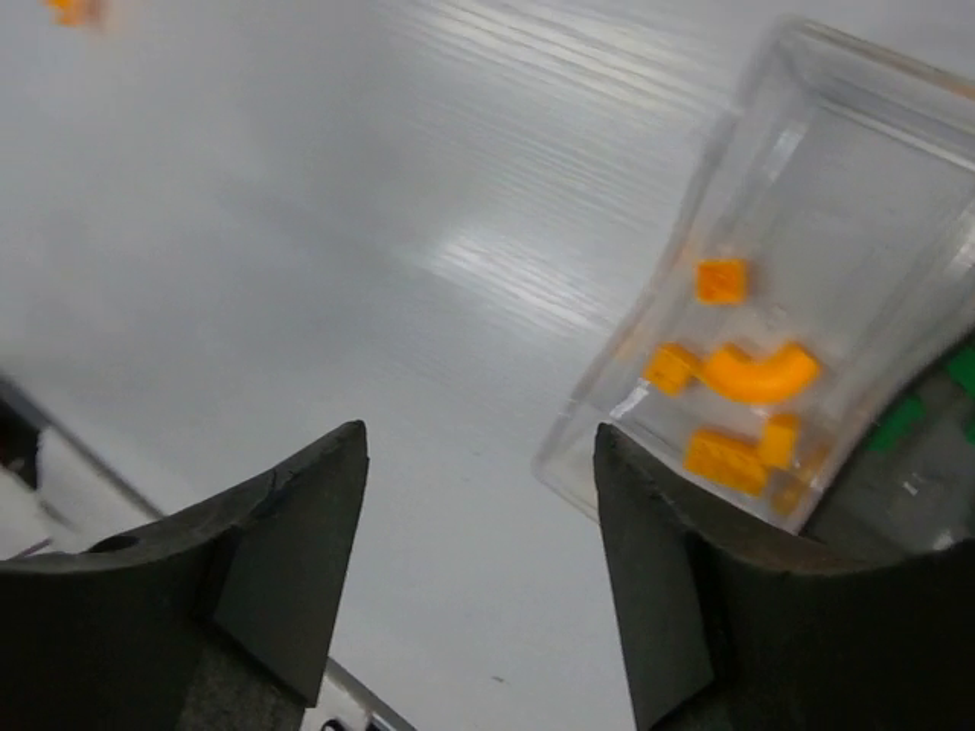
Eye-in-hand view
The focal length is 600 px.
(1) If arms enter from the left and right edges of the photo and the nearer arm always does the grasp, should the left arm take the orange lego at (x=722, y=277)?
Options: yes | no
Solution: no
(2) Suppose the picture is rotated 270 degrees counterclockwise. Is the orange-yellow arch lego at (x=747, y=379) then in the top or bottom half?
Options: bottom | top
Solution: bottom
